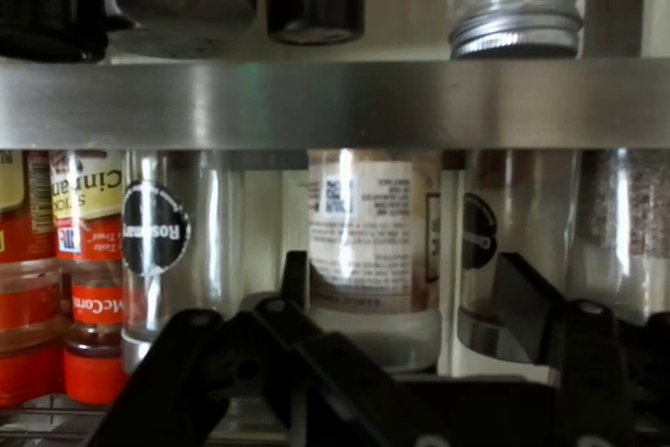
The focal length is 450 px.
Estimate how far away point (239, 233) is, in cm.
16.8
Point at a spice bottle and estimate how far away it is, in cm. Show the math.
Location: (373, 236)
Edge pixels: (308, 259), (426, 260)
Size in pixels = sqrt((426 - 308)**2 + (260 - 259)**2) = 118 px
True size ~ 3.7 cm
Depth = focal length * true size / size in pixels = 450 * 3.7 / 118 = 14.1 cm
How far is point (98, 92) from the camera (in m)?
0.131
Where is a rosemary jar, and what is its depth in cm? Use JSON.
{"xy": [181, 248], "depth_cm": 14.8}
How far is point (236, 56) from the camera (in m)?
0.199
